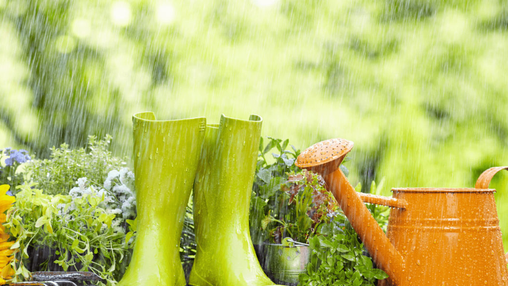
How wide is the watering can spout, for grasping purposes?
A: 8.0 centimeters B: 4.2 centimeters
A
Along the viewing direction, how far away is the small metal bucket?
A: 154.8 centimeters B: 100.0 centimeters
B
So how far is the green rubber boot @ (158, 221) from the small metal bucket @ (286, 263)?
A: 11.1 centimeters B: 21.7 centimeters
B
